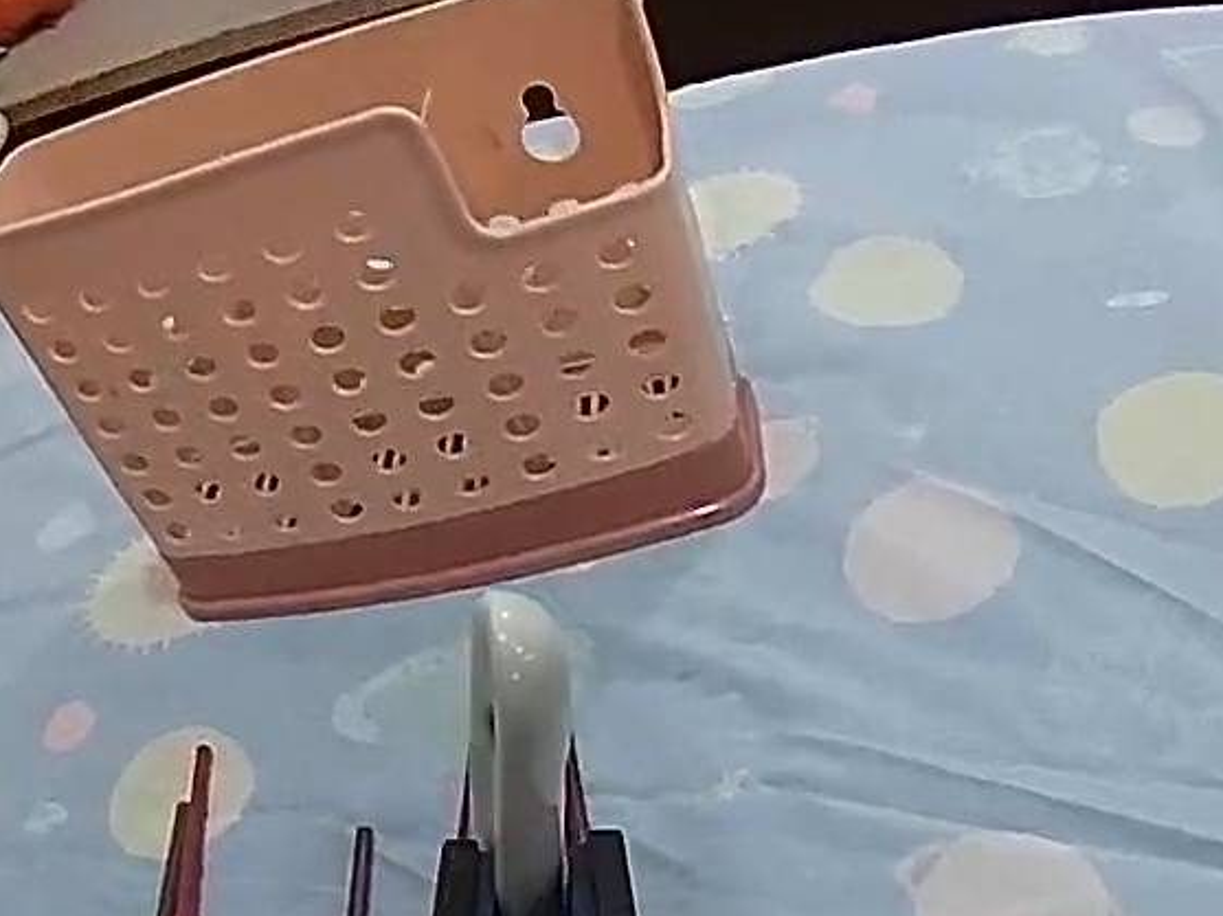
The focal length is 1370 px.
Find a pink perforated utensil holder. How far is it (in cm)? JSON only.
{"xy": [372, 306], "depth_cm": 33.5}
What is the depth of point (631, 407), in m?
0.36
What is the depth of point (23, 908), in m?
0.36
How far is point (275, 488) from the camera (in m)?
0.38
